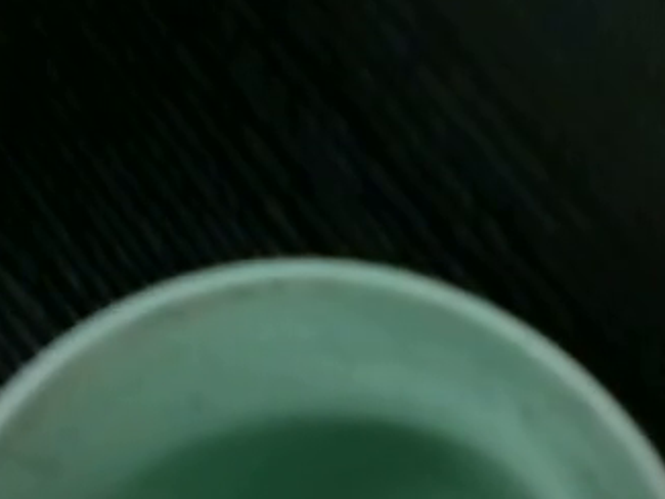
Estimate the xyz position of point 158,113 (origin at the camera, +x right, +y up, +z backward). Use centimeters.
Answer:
(-3.2, 2.5, -22.7)

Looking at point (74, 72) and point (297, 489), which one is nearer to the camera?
point (297, 489)

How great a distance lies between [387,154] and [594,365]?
5.1 cm

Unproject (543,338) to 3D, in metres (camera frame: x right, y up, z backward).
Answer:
(0.035, -0.015, -0.207)

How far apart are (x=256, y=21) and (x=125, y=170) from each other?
0.04 meters

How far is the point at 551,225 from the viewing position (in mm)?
213

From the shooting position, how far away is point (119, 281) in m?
0.22

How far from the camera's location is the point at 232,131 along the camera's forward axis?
224mm

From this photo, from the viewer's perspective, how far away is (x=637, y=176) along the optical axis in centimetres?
21.2

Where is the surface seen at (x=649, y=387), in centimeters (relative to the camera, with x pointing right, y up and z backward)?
(5.2, -2.3, -20.5)

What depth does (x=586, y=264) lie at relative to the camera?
21.1 centimetres

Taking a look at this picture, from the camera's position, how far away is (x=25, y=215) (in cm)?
22.7

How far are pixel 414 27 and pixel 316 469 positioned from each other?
8.1 cm

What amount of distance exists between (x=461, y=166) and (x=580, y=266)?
0.03m

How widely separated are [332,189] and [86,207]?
0.149 feet

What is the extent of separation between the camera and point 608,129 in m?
0.21

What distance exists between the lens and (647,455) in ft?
0.65

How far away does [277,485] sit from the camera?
0.653 feet

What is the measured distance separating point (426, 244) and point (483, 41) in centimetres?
3.7

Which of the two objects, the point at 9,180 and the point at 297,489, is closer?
the point at 297,489
